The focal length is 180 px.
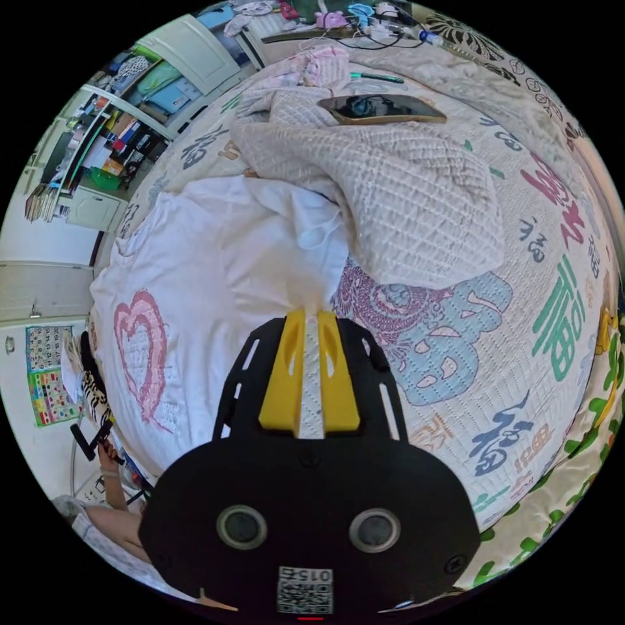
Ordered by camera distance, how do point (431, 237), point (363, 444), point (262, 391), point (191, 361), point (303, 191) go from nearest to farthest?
point (363, 444) < point (262, 391) < point (431, 237) < point (303, 191) < point (191, 361)

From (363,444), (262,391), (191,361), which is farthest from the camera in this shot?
(191,361)

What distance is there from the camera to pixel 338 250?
5.98 inches

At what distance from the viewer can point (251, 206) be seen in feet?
0.57

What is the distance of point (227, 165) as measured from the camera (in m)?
0.17

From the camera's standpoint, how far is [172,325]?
20.5 cm

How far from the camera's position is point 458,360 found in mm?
132

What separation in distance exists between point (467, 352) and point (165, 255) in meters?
0.38

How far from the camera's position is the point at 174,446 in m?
0.22

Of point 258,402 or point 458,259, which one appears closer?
point 258,402

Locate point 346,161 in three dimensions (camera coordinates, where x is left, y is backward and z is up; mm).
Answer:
(-20, -87, 94)

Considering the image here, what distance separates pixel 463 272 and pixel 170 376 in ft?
1.16

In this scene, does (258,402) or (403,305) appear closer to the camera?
(258,402)

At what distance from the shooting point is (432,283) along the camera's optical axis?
11.7 cm

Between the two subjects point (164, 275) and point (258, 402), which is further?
point (164, 275)

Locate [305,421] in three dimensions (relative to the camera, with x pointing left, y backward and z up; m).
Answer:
(0.008, -0.163, -0.103)

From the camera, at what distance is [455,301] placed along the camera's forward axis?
134 mm

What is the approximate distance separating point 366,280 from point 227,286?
0.14 metres

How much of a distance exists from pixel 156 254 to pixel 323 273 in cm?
25.7

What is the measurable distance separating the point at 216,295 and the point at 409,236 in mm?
191

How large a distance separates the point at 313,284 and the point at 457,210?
126 millimetres

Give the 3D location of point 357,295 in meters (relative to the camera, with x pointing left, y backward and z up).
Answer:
(-0.037, -0.153, 0.018)

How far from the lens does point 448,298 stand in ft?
0.44
